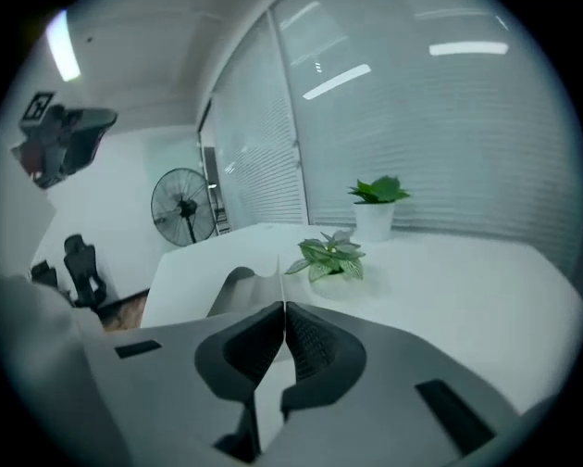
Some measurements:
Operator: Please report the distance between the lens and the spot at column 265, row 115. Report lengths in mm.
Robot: about 628 millimeters
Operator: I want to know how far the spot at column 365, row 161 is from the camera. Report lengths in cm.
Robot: about 38.4 centimeters
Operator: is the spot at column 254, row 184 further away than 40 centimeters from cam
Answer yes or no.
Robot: yes
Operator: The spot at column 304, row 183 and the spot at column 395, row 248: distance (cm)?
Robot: about 43.3 centimeters
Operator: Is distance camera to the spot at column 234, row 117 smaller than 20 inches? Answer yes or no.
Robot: no
